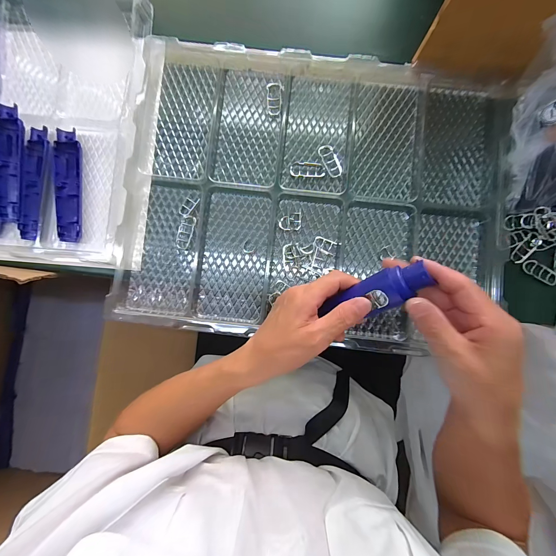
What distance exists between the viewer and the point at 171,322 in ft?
1.239

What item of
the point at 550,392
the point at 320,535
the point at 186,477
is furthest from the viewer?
the point at 550,392

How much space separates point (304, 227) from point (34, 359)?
82.2 centimetres

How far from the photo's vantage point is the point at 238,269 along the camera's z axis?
40.7 centimetres

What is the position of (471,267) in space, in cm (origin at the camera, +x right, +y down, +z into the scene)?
(28.7, -1.5, 39.8)

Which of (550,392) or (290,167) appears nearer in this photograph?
(290,167)

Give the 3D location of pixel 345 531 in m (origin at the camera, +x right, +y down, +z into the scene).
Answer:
(0.065, 0.241, 0.254)

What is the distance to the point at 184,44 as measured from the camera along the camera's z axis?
1.340 feet

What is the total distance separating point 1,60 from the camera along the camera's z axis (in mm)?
427

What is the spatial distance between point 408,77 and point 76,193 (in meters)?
0.542

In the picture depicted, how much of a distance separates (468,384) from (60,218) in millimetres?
542

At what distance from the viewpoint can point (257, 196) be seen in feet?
1.357

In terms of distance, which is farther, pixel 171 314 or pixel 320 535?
pixel 171 314

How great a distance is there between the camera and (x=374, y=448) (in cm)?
43.4

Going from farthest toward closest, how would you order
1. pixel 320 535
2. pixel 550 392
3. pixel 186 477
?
pixel 550 392 > pixel 186 477 > pixel 320 535

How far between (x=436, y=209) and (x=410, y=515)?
71.6 centimetres

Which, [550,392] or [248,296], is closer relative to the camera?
[248,296]

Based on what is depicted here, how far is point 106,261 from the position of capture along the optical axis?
1.255ft

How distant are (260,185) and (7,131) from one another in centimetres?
38.5

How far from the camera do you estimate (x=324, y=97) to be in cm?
42.6

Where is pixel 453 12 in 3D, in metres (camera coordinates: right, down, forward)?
(0.219, -0.332, 0.335)

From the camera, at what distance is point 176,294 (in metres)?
0.403
